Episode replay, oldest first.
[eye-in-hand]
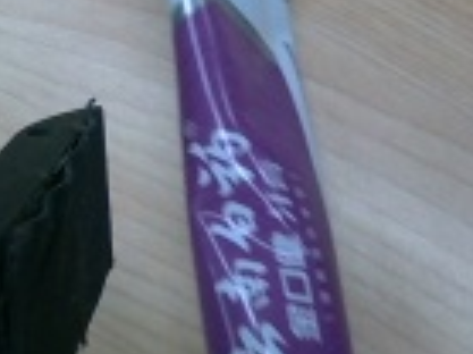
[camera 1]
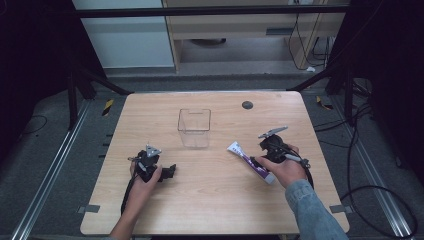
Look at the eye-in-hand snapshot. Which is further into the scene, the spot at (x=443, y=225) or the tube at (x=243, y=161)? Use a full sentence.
Measured from the camera, the farther of the spot at (x=443, y=225) and the tube at (x=243, y=161) is the spot at (x=443, y=225).

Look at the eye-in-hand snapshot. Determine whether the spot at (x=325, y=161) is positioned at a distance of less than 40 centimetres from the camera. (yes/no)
Yes.

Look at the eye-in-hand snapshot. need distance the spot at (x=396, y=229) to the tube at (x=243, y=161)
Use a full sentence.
The 3D distance between the spot at (x=396, y=229) and the tube at (x=243, y=161) comes to 4.6 centimetres.

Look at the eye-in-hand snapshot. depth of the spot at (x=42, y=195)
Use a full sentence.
The range from the camera to the spot at (x=42, y=195) is 8.0 centimetres.

